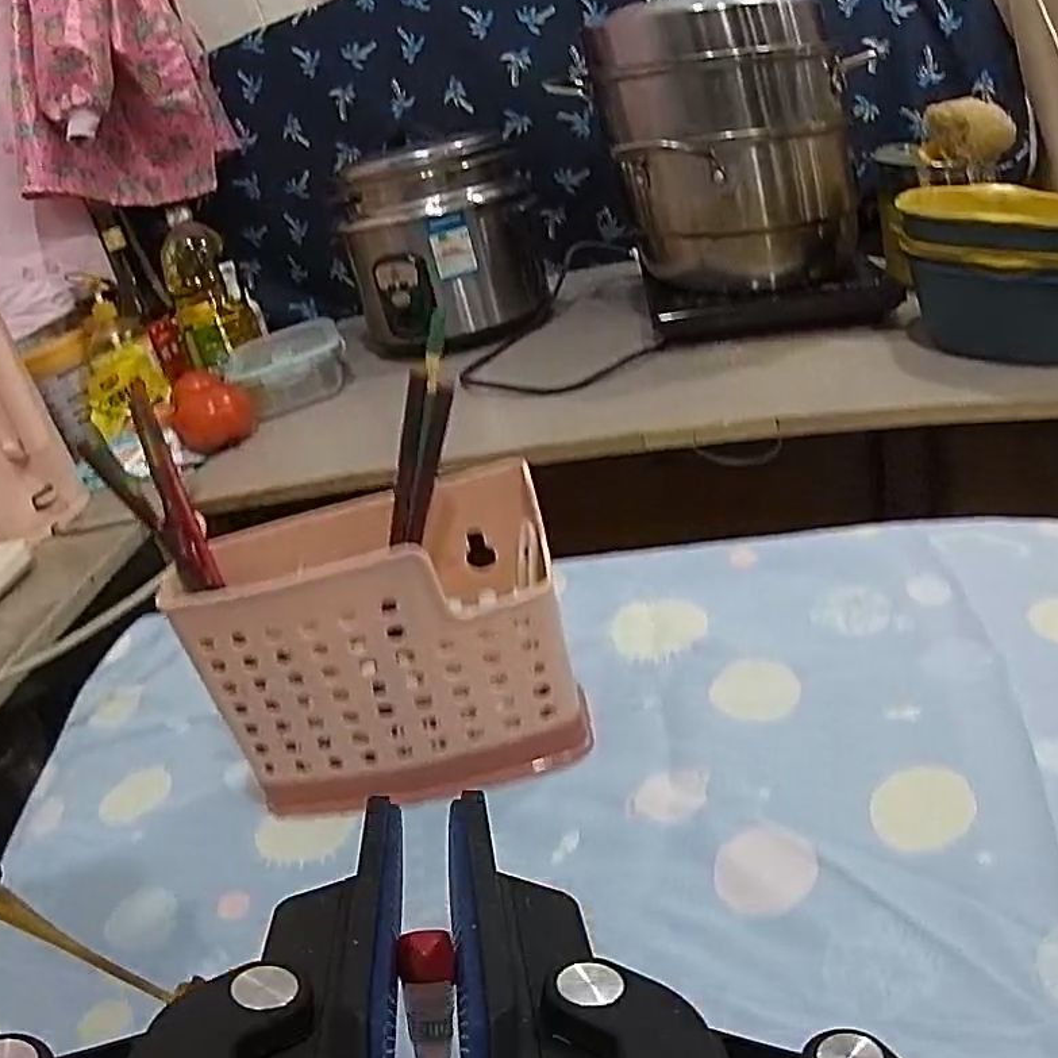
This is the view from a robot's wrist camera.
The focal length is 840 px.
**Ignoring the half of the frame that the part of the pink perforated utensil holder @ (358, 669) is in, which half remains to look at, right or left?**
Right

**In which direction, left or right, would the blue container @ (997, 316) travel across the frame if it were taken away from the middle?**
Right

